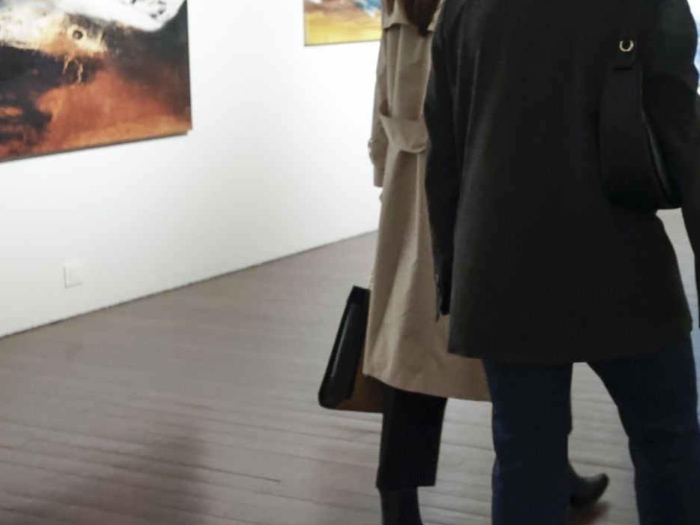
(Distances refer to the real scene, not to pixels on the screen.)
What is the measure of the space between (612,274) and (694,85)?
0.98 ft

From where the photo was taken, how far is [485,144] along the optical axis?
2004 mm

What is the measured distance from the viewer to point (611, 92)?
6.23 feet

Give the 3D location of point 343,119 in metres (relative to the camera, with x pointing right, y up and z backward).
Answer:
(-0.04, 0.82, -7.95)

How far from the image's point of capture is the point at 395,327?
8.69 ft

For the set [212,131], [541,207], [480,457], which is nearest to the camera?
[541,207]

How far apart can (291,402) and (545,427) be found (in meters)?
2.58

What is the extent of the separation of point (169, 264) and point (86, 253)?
57cm

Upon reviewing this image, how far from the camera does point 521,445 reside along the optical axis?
80.8 inches

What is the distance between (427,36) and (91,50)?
387 cm

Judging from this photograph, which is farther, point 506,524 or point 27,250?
point 27,250

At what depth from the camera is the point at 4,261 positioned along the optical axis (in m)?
5.84

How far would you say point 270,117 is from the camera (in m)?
7.37

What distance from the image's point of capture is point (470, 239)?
2026 millimetres

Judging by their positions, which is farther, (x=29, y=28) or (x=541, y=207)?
(x=29, y=28)

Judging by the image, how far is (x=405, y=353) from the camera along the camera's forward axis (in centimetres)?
264

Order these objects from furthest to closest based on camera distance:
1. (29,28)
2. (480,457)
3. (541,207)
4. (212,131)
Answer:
(212,131)
(29,28)
(480,457)
(541,207)

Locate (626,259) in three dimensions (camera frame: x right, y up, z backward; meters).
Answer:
(0.40, 0.00, -1.96)

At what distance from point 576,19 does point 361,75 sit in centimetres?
622

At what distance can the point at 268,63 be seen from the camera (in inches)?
289

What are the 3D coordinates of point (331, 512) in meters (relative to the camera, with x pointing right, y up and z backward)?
(-0.04, -0.63, -3.51)

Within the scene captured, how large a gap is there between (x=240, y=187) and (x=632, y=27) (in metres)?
5.37

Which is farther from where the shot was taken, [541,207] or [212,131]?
[212,131]
